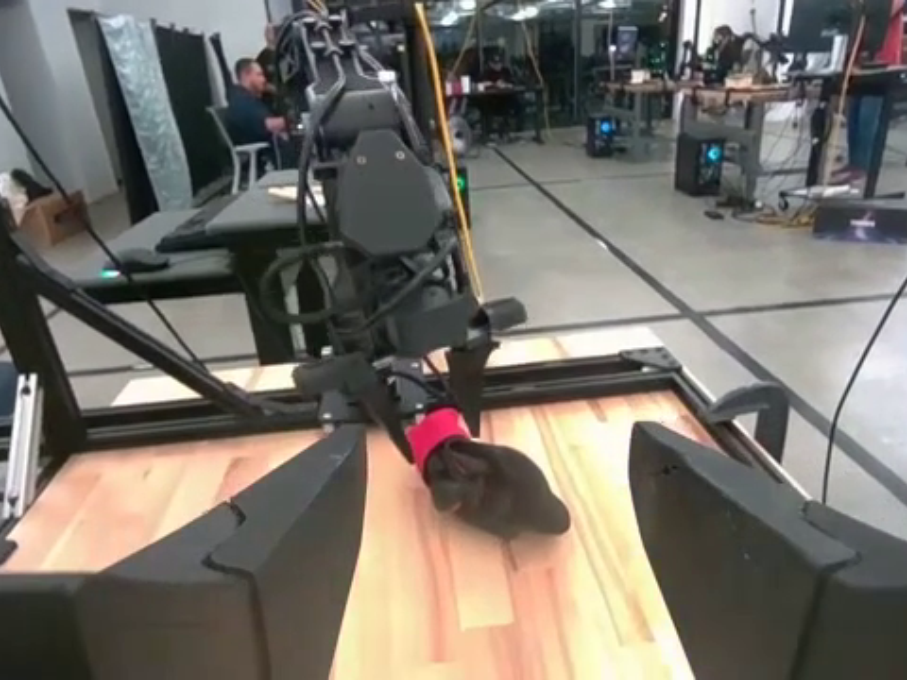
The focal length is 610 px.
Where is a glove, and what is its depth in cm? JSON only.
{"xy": [479, 478], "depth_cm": 54.7}
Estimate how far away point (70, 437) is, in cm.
71.0
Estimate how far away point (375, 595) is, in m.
0.49
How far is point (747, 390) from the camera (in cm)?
64.7
